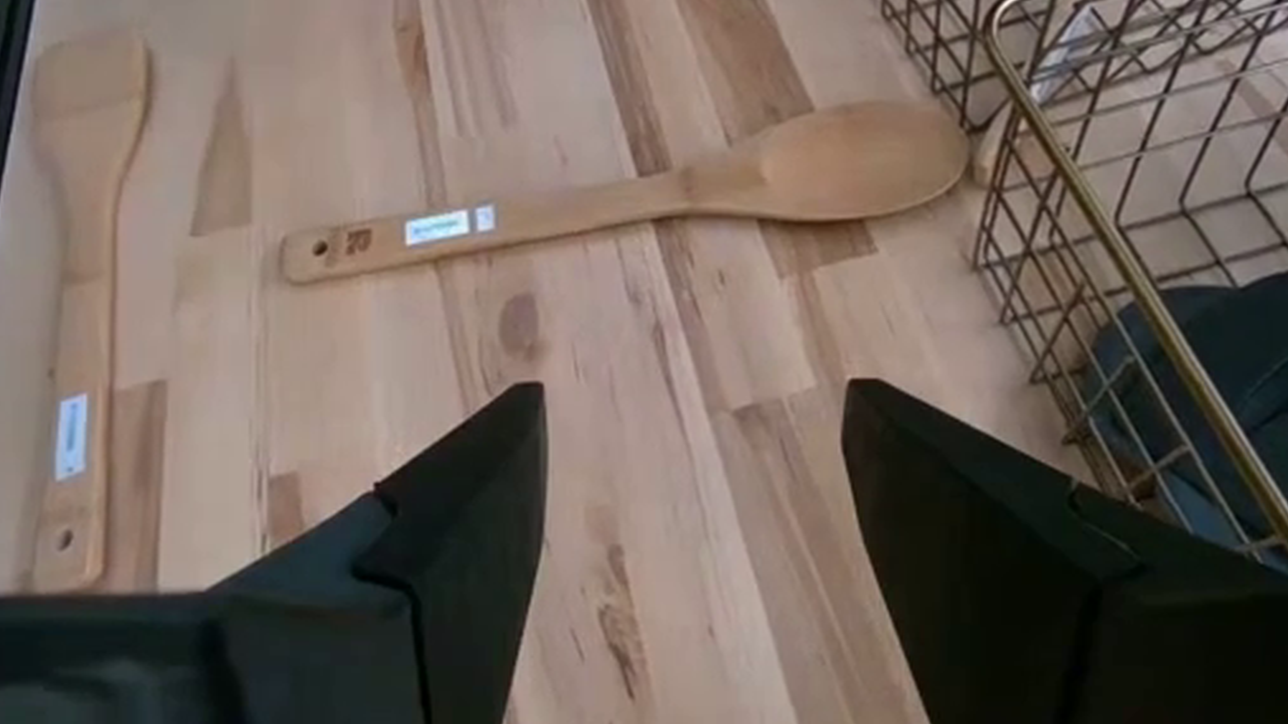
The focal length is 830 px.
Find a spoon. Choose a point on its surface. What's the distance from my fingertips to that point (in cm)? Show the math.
Where the fingertips would meet: pixel (709, 410), depth ≈ 10.9 cm
Spoon: pixel (641, 194), depth ≈ 36.8 cm
Forward = object depth - fingertip depth = 36.8 - 10.9 = 25.9 cm
Right of the fingertips ≈ -0.5 cm
Down from the fingertips ≈ -5.2 cm
Distance = √(forward² + right² + down²) = √(25.9² + (-0.5)² + (-5.2)²) = 26.4 cm
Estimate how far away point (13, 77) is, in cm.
45.3
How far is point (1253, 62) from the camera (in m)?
0.367
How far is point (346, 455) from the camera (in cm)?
32.6
